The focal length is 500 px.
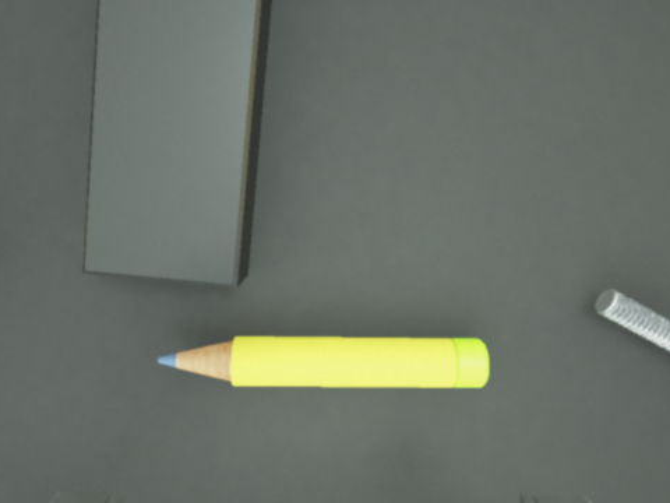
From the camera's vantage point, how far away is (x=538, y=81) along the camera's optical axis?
0.581 ft

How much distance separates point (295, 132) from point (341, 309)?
65mm

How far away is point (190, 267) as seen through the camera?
0.149 meters

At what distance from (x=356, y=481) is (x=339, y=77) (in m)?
0.148

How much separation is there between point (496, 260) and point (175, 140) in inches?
4.62

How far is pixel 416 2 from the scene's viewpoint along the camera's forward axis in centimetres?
17.3

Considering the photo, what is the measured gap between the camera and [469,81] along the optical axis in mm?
176

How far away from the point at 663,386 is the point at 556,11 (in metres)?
0.143

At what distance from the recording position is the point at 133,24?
141 millimetres

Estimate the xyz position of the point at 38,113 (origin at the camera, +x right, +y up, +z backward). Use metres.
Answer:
(-0.102, 0.047, -0.170)

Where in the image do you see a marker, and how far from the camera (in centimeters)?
[339,362], 16.7 centimeters

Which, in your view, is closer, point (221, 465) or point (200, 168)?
point (200, 168)

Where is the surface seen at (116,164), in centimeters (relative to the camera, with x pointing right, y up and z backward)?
(-6.4, 2.5, -14.5)

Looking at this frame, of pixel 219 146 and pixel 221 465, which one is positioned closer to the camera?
pixel 219 146

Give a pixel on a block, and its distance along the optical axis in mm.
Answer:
[175,139], 145 mm

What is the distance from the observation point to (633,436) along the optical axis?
0.192 metres

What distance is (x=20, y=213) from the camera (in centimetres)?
17.3

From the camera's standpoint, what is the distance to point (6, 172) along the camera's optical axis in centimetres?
17.2
